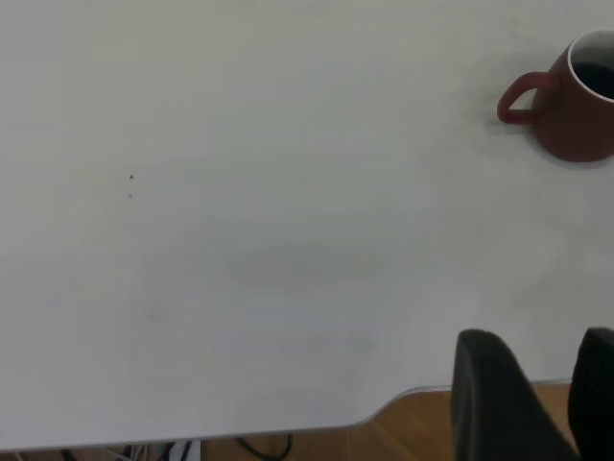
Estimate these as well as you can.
**The spot at (558, 155): how much farther than the spot at (191, 353)? No need to be exact. Say it as you would aloud.**
three inches

**What is the depth value of the spot at (231, 283)? No need to be exact. Say it as you would aloud.**
twenty inches

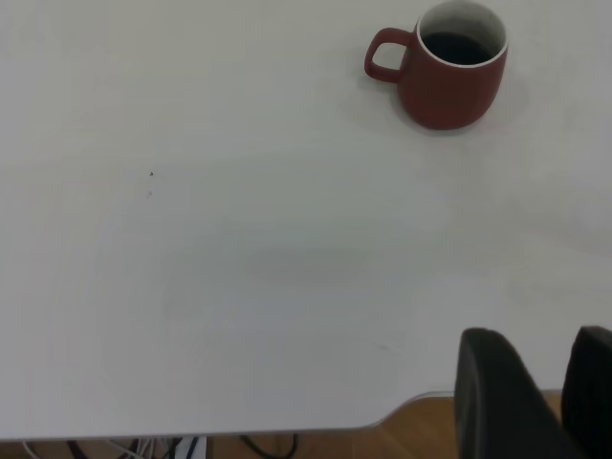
**What is the depth value of the spot at (265, 370)? No need to be exact. Say it as you would aloud.**
nineteen inches

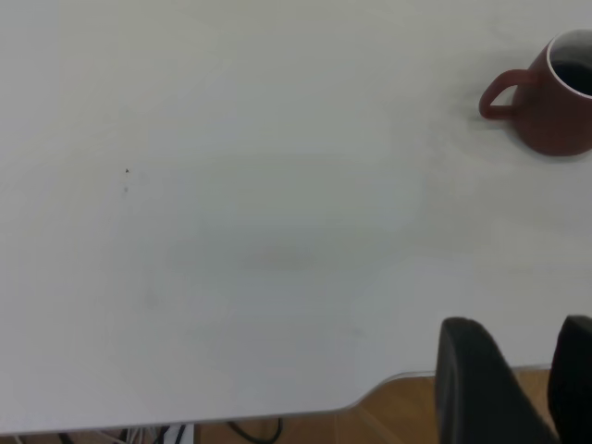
**What is the depth value of the spot at (304, 316)? No need to be exact. Say it as you would aloud.**
nineteen inches

